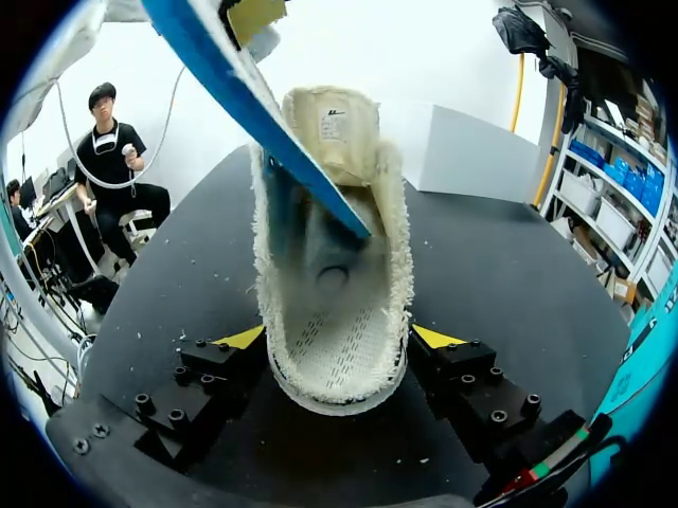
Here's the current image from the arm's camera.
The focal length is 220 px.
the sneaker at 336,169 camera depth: 18.8cm
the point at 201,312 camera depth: 13.5cm
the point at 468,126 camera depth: 26.0cm
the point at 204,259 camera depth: 17.8cm
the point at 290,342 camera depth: 11.2cm
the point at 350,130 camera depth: 16.0cm
